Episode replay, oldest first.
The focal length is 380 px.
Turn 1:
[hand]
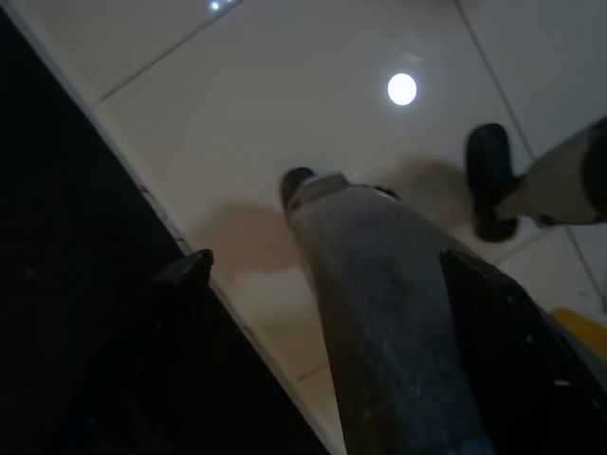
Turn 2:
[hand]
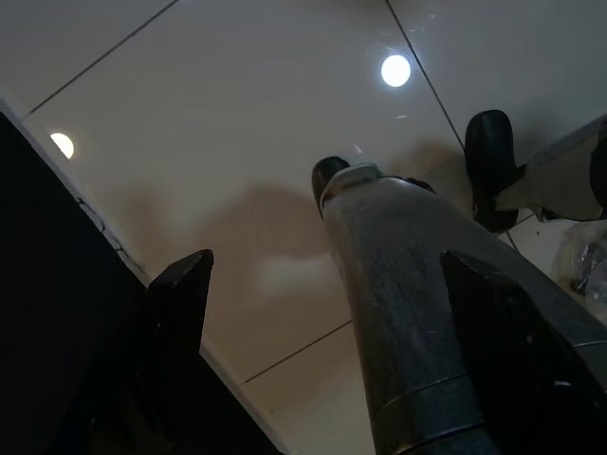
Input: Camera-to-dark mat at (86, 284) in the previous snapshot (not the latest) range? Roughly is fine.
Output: 16 inches
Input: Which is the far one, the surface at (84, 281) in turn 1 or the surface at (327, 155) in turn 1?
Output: the surface at (327, 155) in turn 1
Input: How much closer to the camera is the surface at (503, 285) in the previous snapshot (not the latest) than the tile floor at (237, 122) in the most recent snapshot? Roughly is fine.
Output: 18 inches
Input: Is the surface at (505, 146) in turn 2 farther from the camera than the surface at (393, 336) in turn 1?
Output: yes
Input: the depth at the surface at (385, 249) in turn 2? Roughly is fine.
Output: 6 inches
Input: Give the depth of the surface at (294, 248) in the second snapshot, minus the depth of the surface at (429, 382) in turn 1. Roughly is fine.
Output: 19 inches
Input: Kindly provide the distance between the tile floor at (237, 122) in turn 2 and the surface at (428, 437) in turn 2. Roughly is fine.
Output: 20 inches
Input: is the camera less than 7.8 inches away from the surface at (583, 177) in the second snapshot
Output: no
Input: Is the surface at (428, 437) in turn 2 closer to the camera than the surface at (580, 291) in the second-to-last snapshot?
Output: yes
